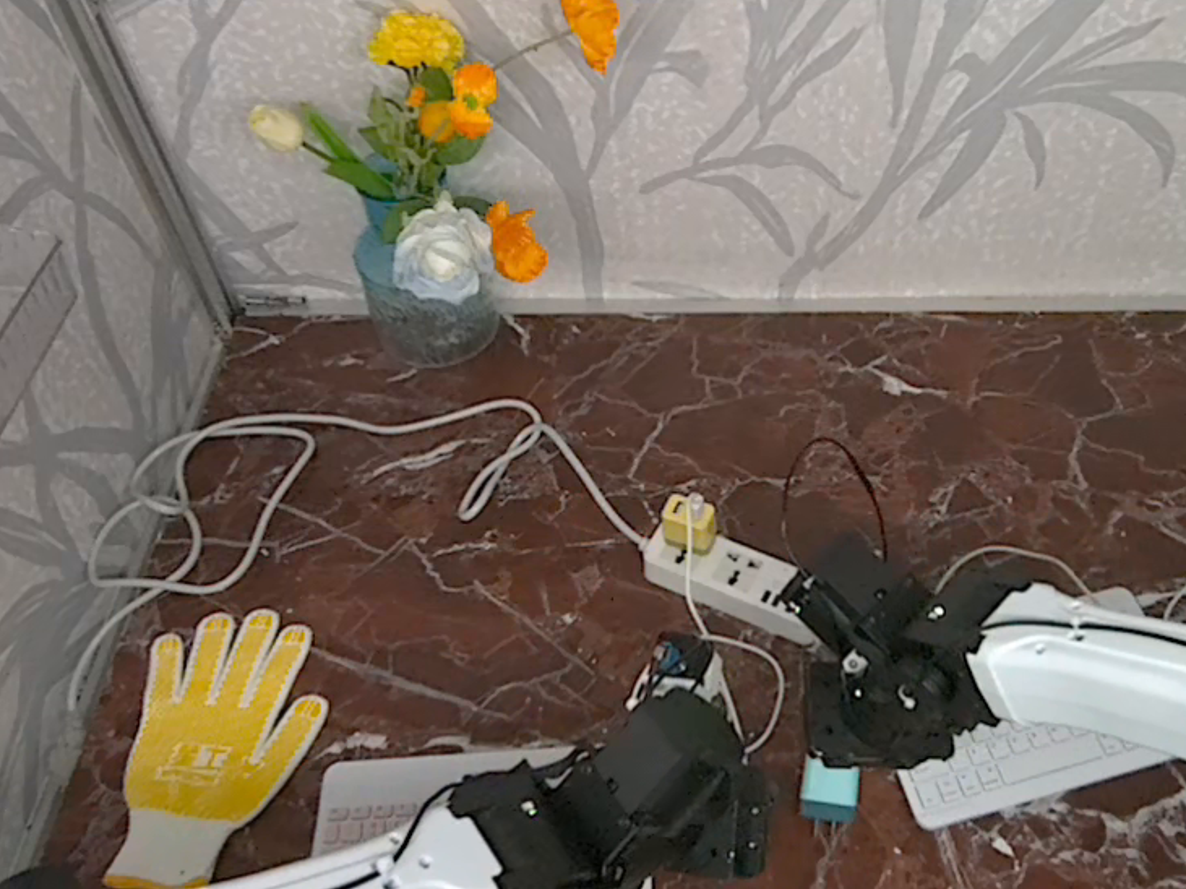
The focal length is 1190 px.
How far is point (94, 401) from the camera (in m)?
1.052
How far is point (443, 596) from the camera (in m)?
1.020
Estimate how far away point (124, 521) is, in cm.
107.4
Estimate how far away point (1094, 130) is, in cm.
112.2
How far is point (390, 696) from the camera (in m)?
0.964
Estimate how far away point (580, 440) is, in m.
1.129
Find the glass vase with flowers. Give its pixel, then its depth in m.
(432, 261), 0.901 m
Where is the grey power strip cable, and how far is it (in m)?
(283, 424), 1.137 m
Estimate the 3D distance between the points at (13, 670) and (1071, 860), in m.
0.822
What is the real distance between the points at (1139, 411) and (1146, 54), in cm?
33.2
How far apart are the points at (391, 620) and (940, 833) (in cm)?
47.8
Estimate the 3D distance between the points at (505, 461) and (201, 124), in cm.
41.6
